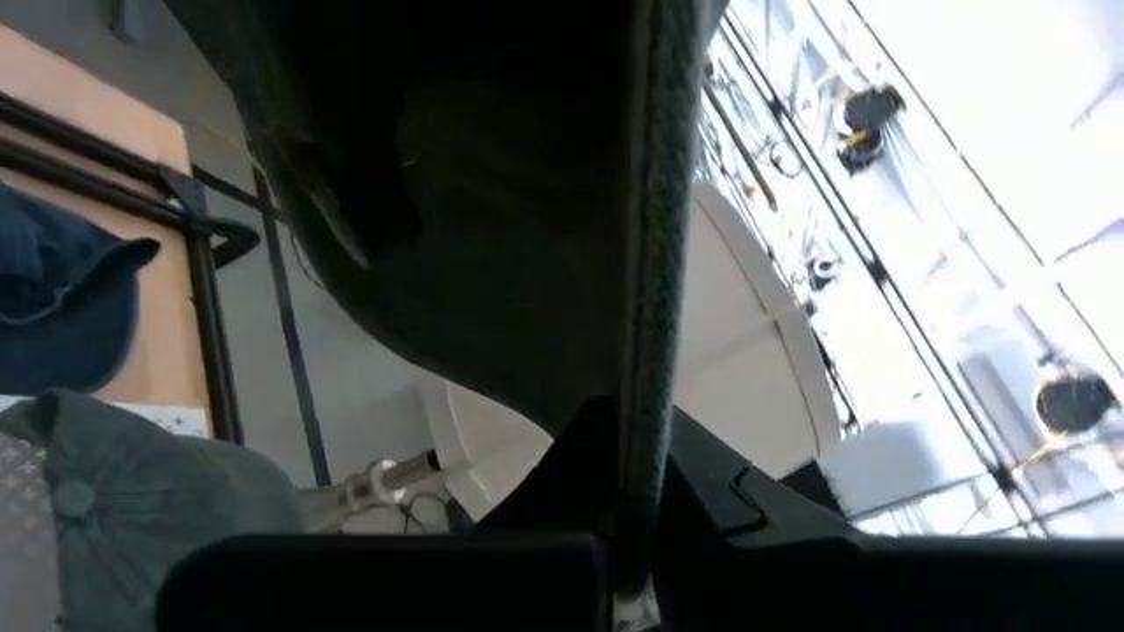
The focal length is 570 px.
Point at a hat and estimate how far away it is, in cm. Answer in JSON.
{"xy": [153, 492], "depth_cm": 29.0}
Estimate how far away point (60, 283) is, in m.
0.500
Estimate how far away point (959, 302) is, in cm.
323.4
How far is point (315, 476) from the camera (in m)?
1.920
